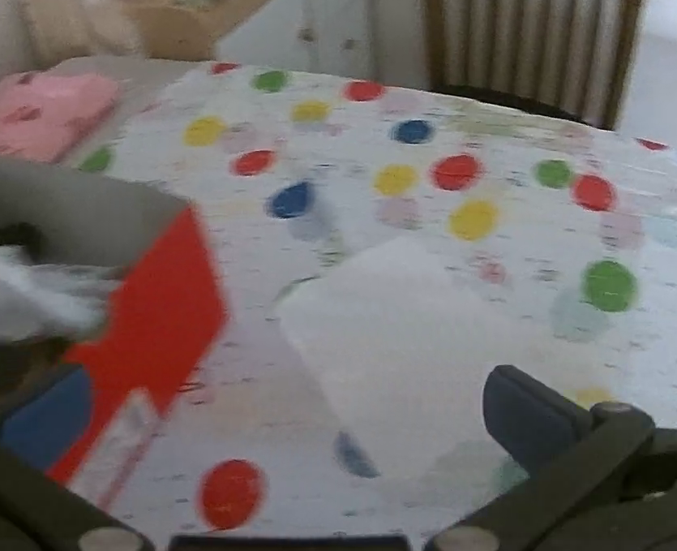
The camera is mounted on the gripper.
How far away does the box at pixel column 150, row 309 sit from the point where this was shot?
332 millimetres.
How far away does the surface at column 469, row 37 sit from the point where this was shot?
1167 millimetres.
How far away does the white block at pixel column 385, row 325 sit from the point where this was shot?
413 millimetres.
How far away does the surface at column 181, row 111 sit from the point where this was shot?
628 millimetres.
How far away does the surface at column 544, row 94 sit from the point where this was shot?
1163 millimetres.
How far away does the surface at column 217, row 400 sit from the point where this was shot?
382 millimetres.
